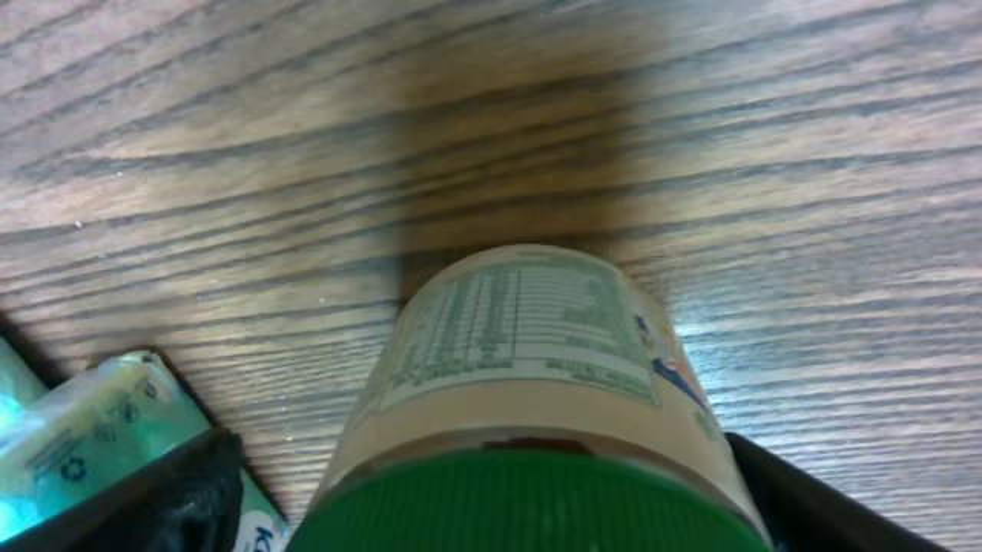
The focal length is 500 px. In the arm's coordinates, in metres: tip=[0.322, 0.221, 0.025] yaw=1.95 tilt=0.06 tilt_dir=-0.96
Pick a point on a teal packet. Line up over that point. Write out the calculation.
Teal packet: pixel (114, 419)
Going straight down, the gripper lands at: (494, 358)
Error right in the picture ≈ -0.087 m
Error up in the picture ≈ -0.008 m
Picture right, in the arm's axes = (cos(yaw), sin(yaw)) = (cos(1.95), sin(1.95)) = (-0.370, 0.929)
Picture up, in the arm's axes = (-sin(yaw), cos(yaw)) = (-0.929, -0.370)
Move = error right × picture right + error up × picture up = -0.087 × (-0.370, 0.929) + (-0.008) × (-0.929, -0.370) = (0.040, -0.078) m
Target = tip + move = (0.322, 0.221) + (0.040, -0.078) = (0.362, 0.143) m
Length of the move = √(0.040² + (-0.078)²) = 0.088 m
Lined up already (within 0.02 m)? 0.088 ≥ 0.02, so no
